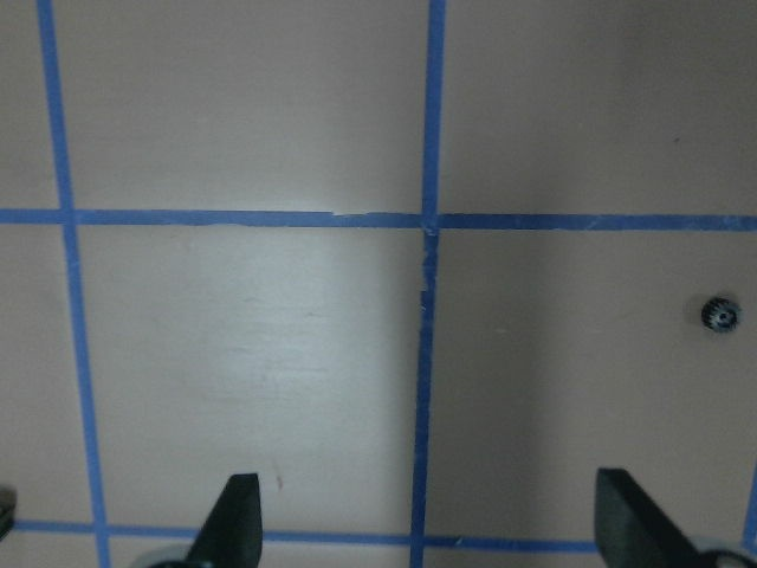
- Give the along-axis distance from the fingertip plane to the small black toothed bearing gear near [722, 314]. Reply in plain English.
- Roughly 0.202 meters.
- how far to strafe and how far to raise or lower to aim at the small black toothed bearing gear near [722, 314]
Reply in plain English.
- 0.208 meters right and 0.017 meters up.
